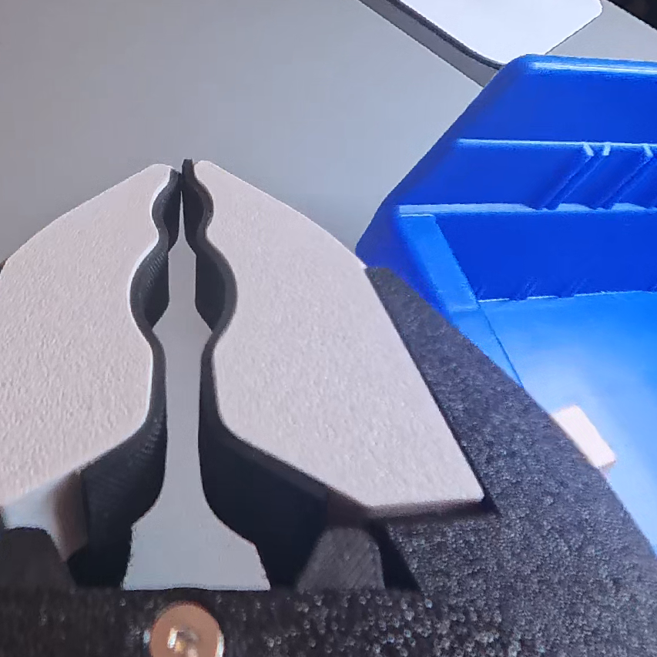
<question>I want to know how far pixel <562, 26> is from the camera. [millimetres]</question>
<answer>409 millimetres</answer>
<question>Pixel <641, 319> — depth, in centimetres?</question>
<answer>29.0 centimetres</answer>
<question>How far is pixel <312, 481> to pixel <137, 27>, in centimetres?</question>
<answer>26.8 centimetres</answer>
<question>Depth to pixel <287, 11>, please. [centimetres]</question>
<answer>31.9 centimetres</answer>
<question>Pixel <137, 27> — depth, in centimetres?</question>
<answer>26.6 centimetres</answer>
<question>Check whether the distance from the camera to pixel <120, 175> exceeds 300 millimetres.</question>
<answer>no</answer>
